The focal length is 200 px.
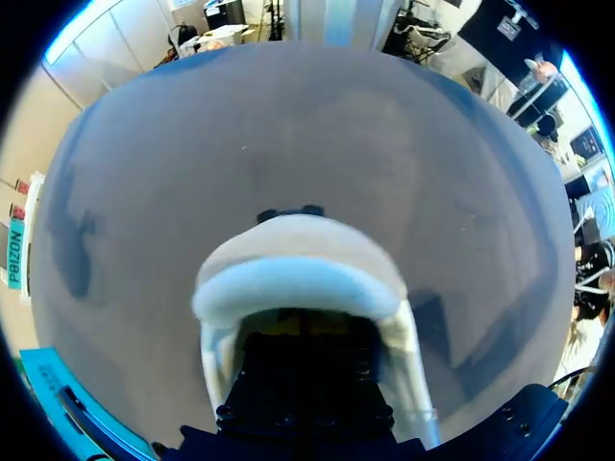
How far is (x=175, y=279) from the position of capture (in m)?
0.144

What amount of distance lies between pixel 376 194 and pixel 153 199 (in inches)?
8.27

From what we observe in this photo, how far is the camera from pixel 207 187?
0.160 m

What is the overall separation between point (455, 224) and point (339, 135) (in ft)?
0.460

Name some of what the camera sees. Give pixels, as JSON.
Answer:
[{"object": "white shoe", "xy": [297, 264]}]

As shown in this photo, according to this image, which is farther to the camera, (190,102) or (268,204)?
(190,102)

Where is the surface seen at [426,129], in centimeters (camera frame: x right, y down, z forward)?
(13.7, -12.1, 17.9)

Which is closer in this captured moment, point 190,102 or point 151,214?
point 151,214

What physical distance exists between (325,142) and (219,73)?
0.198 meters

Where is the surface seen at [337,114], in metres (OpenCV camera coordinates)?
(0.032, -0.121, 0.177)

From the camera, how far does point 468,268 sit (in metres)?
0.148

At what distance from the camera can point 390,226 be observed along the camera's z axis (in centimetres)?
15.5

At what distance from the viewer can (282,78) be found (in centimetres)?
19.0

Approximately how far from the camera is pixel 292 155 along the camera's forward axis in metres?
0.166

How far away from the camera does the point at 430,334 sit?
137mm

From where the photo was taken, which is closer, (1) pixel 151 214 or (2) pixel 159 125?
(1) pixel 151 214

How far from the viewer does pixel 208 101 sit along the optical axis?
0.600ft

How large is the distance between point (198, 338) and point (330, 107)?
250 mm
